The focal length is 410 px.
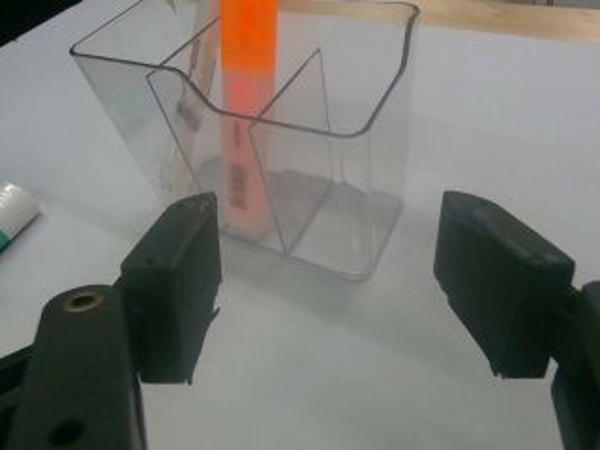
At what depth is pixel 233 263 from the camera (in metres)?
0.210

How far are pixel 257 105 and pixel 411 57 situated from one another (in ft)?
0.218

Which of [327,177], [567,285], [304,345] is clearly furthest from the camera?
[304,345]

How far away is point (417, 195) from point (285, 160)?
0.102m

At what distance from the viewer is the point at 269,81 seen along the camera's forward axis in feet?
0.575

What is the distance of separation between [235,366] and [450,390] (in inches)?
3.45

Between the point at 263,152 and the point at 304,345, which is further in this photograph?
the point at 304,345

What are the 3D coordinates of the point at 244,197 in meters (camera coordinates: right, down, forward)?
(-0.025, -0.012, 0.184)

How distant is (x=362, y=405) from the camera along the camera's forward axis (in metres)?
0.157

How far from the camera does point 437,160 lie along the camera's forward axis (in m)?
0.239

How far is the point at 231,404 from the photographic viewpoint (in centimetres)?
16.4

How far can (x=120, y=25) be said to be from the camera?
180mm

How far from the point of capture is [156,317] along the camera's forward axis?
74 millimetres

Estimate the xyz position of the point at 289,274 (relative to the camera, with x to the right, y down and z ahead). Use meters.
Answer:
(-0.005, 0.024, 0.201)

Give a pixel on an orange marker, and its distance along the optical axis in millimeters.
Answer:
(248, 57), 171 millimeters

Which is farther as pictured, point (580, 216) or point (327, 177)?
point (580, 216)

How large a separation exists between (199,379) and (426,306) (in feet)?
0.339

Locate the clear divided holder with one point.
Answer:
(372, 113)

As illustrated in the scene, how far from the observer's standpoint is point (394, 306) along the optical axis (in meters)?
0.182
